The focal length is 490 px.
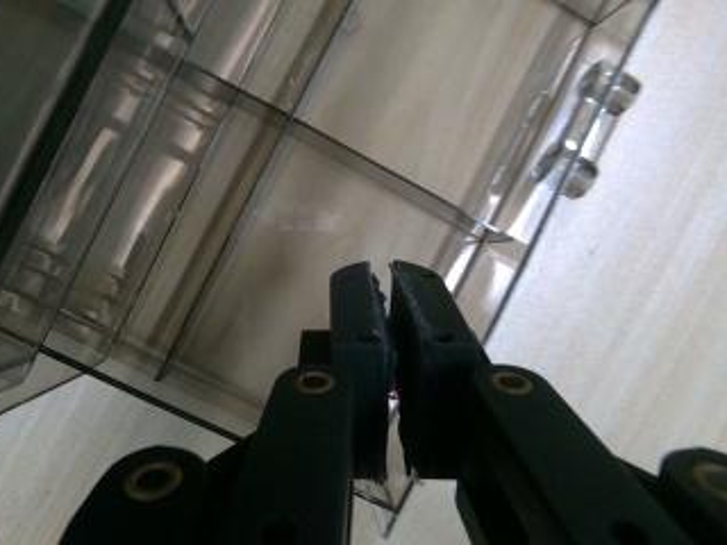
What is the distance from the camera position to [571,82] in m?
0.148

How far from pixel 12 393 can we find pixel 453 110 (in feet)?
0.421

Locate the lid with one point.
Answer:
(391,502)

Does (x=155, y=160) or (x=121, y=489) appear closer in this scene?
(x=121, y=489)

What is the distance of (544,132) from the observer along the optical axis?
0.147 m

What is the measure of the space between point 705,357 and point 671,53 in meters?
0.093

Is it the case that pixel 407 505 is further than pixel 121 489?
Yes

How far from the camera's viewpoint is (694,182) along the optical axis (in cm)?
15.4

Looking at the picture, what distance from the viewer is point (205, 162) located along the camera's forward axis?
0.137 meters

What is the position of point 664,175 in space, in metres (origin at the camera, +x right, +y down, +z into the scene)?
(0.090, -0.029, 0.152)

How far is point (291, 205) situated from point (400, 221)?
0.032 meters

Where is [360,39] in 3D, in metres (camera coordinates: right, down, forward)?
(-0.001, -0.066, 0.140)

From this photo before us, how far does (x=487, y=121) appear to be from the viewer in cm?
14.6

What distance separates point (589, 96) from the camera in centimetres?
13.9

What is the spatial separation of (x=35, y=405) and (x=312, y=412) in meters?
0.112

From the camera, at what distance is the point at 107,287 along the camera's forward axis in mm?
135

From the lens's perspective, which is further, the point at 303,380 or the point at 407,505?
the point at 407,505

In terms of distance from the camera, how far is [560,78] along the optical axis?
5.80 inches
